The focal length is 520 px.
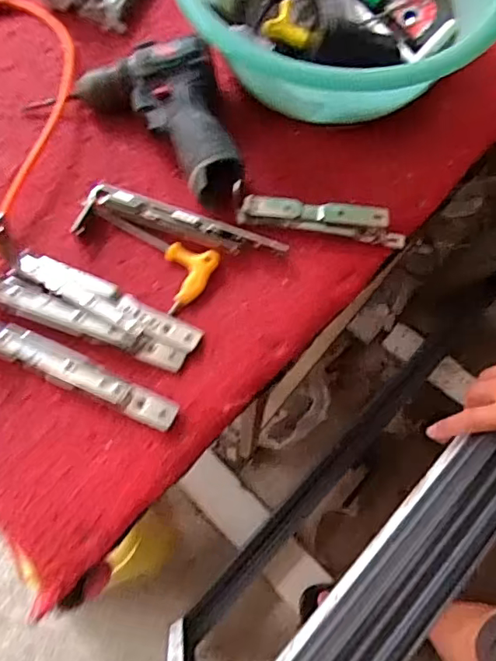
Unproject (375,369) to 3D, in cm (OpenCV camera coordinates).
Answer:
(32.3, 9.9, 131.9)

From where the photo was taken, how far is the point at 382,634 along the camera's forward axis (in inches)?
18.52

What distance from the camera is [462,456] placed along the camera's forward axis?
0.531m

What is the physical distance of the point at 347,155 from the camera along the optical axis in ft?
1.764

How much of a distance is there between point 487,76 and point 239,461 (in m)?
0.924

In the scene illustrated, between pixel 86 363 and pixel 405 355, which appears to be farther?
pixel 405 355

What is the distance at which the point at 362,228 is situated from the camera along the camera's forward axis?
19.06 inches

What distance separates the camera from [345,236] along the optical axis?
483 mm

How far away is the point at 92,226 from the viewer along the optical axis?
49.2 cm

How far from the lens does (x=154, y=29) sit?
0.594 metres

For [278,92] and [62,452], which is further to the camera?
[278,92]

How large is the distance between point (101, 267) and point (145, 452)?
177 millimetres

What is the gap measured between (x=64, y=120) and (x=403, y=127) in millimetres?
351

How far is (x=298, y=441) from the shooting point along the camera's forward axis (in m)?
1.226

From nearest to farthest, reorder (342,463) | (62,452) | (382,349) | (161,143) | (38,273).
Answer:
(62,452), (38,273), (161,143), (342,463), (382,349)

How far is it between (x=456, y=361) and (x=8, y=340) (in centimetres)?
115.3

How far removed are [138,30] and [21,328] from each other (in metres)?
0.376

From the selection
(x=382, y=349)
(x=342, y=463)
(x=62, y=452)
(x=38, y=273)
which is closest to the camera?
(x=62, y=452)

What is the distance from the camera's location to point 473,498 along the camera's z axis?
51.2 cm

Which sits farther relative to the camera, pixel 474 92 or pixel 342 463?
pixel 342 463

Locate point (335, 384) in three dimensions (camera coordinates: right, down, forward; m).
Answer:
(0.215, 0.133, 1.284)

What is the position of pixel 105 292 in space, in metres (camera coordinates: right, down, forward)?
(-0.125, -0.033, 0.457)

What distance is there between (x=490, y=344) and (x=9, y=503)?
126.3 centimetres
